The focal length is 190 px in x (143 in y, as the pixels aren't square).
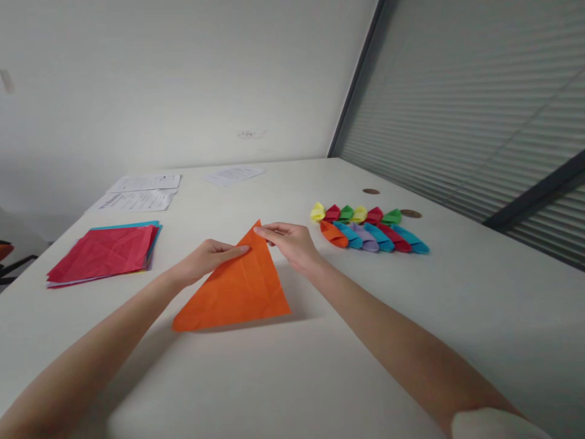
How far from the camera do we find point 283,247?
0.297 meters

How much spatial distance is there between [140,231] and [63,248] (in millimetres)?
185

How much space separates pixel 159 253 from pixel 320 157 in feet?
3.985

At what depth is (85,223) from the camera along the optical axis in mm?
442

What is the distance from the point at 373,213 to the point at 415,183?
1.233 feet

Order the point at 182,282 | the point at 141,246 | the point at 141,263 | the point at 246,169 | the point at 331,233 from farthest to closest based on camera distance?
1. the point at 246,169
2. the point at 331,233
3. the point at 141,246
4. the point at 141,263
5. the point at 182,282

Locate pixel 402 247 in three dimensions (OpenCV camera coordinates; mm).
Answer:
(239, 84, 531)

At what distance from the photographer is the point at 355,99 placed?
1.026 metres

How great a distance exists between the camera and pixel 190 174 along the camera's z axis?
80.8 centimetres

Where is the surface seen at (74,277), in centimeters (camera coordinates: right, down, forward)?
(-46.0, 16.6, 30.5)

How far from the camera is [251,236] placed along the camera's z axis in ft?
1.025

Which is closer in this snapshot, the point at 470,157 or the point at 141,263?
the point at 141,263

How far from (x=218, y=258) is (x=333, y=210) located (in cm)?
43.7

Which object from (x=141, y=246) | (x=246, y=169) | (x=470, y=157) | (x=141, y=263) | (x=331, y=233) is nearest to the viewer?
(x=141, y=263)

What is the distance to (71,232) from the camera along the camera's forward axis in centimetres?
39.8

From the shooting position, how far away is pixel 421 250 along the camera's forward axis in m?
0.531

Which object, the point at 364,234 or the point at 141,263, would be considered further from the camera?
the point at 364,234

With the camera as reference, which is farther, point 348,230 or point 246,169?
point 246,169

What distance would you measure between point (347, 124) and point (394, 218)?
2.560 ft

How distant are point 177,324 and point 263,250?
0.638 feet

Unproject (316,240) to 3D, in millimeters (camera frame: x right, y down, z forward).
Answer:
(57, 72, 539)

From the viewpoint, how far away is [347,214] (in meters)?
0.628

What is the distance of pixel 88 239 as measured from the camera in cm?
38.6
